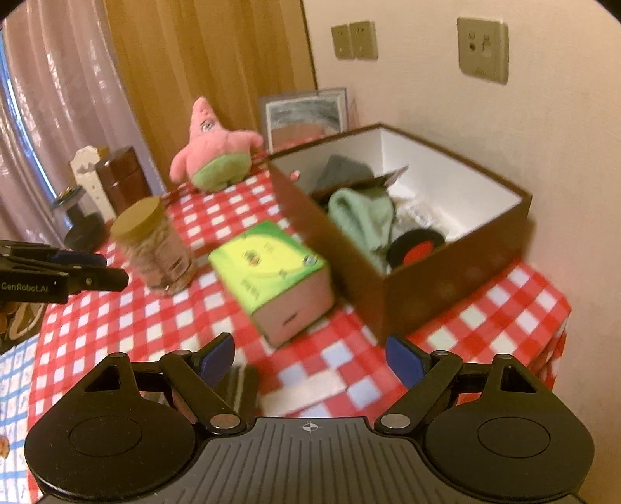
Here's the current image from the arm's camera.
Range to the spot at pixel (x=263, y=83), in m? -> The depth is 0.670 metres.
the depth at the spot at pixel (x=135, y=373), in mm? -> Somewhere near 78 millimetres.
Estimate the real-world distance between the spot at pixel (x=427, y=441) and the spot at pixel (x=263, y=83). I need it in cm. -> They're about 83.7 centimetres apart.
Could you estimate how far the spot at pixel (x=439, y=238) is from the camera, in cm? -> 37.2 centimetres from the camera.
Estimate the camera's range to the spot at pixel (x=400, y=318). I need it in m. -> 0.280 metres or so.
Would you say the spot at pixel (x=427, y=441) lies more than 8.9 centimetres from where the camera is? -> No
